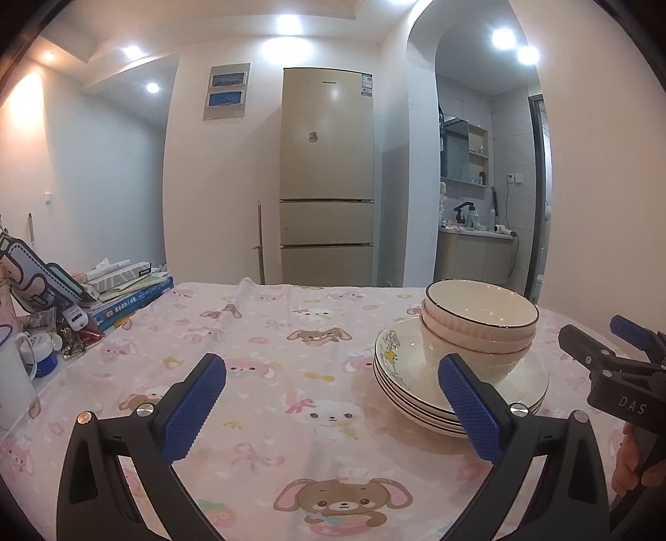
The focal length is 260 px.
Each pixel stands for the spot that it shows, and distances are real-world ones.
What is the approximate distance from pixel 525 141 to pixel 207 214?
2719 mm

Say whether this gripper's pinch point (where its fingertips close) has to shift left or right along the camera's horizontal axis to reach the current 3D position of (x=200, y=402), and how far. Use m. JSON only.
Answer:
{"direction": "left", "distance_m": 0.047}

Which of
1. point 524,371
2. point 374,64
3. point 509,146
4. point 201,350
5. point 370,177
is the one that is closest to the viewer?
point 524,371

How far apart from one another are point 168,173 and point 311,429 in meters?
2.01

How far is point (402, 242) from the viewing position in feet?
5.26

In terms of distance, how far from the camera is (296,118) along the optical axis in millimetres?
1166

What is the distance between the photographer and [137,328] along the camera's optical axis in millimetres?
345

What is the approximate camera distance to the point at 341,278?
1458 millimetres

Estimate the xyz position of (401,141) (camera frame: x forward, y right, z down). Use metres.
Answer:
(1.473, 0.453, -0.927)

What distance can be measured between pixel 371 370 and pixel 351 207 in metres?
1.18

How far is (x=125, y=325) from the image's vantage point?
0.34 m

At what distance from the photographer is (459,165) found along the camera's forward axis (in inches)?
74.65

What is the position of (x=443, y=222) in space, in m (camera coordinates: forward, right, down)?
(1.676, 0.785, -0.416)

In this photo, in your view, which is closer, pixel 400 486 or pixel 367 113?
pixel 400 486

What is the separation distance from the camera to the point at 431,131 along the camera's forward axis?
4.516 ft

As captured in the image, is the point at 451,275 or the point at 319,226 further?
the point at 451,275

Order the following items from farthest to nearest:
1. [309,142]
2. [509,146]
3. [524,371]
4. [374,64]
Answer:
[509,146] → [374,64] → [309,142] → [524,371]

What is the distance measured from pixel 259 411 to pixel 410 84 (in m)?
1.85

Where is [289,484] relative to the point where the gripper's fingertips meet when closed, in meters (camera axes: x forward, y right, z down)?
(0.015, -0.033, 0.118)

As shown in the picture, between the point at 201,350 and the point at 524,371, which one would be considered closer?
the point at 524,371

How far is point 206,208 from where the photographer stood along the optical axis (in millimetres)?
1639

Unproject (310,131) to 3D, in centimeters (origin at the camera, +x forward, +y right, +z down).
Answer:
(120.1, -12.2, -80.1)

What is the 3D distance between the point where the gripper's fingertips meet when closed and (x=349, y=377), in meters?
0.18

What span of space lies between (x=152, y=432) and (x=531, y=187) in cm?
246.6

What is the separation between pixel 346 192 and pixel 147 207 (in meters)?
3.31

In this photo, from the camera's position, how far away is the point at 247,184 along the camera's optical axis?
1.65 m

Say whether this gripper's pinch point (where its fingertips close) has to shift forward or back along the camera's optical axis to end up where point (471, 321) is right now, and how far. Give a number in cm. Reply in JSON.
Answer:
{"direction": "forward", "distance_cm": 4.0}
